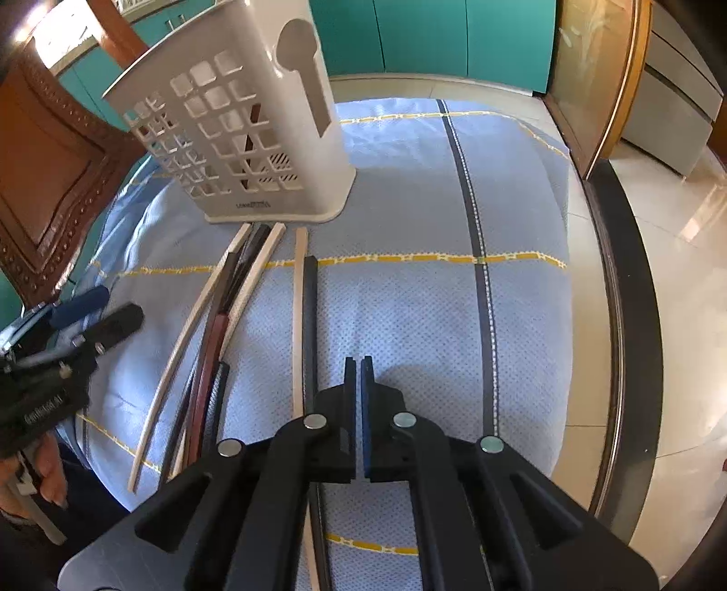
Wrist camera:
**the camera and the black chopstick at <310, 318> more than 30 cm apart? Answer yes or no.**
no

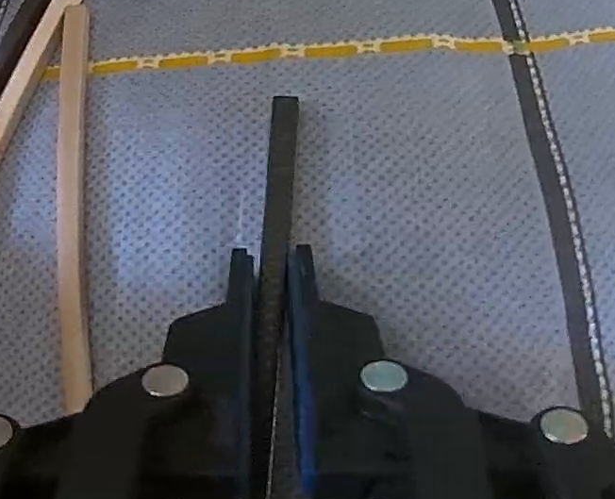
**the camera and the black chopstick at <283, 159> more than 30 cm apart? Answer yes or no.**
no

